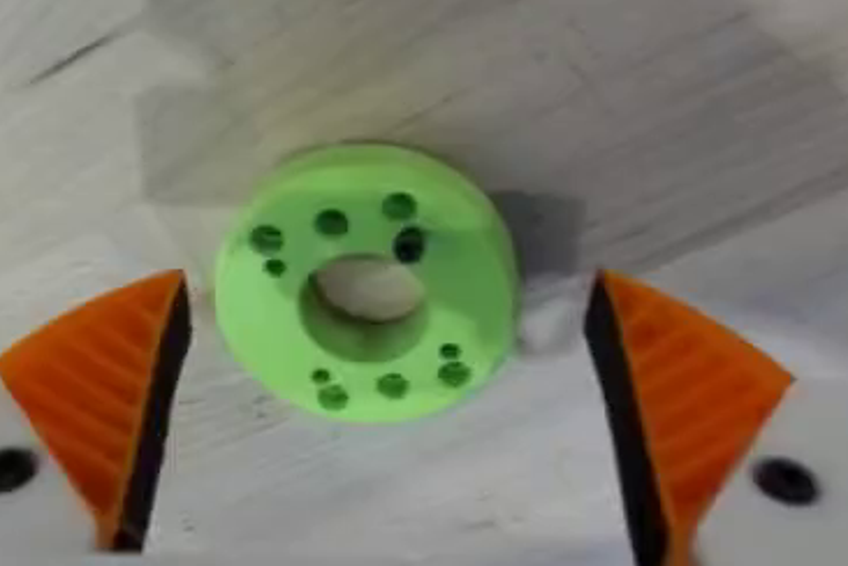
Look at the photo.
the green perforated disc located at (367,200), width
(in inches)
Something like 3.4 in.

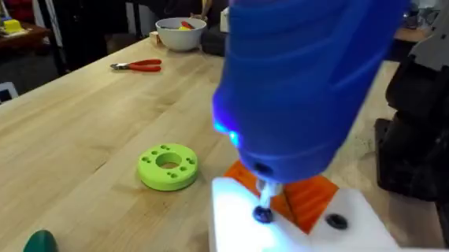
the white bowl located at (180,40), width
(in inches)
Something like 4.9 in.

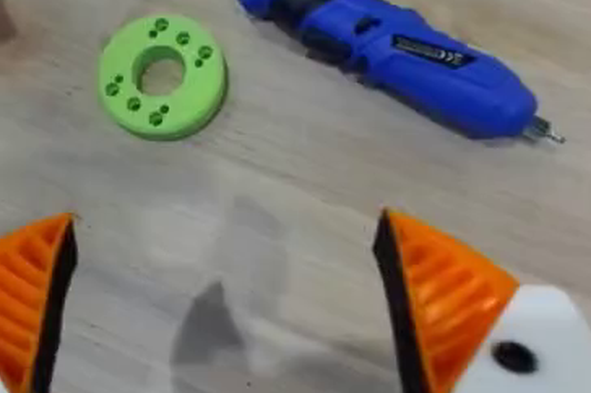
the green disc located at (169,116), width
(in inches)
Something like 3.5 in.

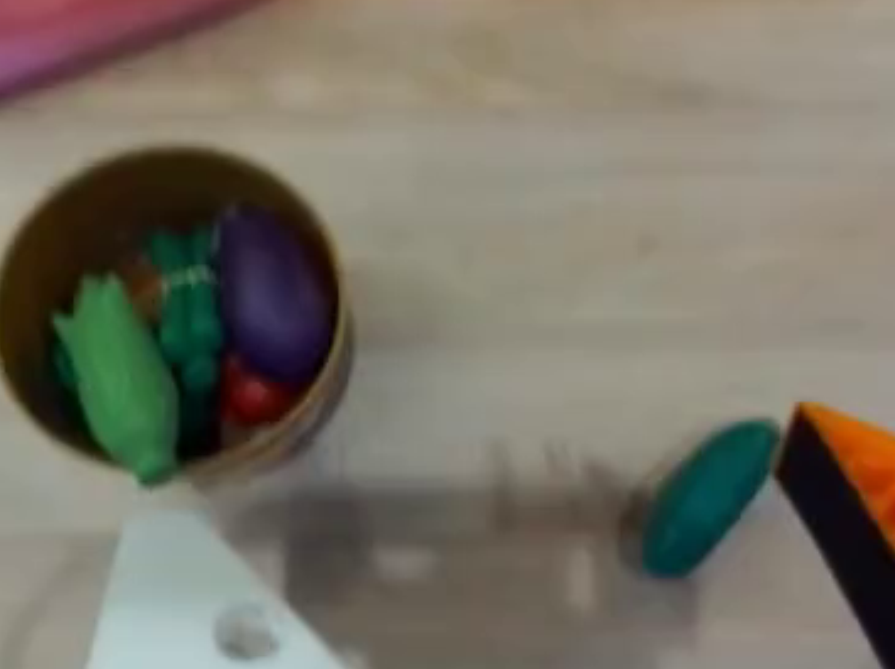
the vegetable located at (278,307), width
(in inches)
Something like 1.7 in.

